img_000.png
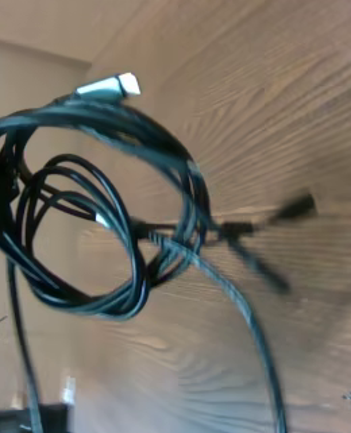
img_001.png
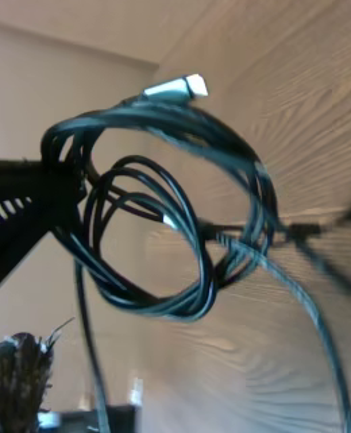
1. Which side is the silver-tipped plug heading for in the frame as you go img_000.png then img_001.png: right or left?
right
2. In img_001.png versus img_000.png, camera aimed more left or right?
left
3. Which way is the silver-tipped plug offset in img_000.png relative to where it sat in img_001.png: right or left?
left
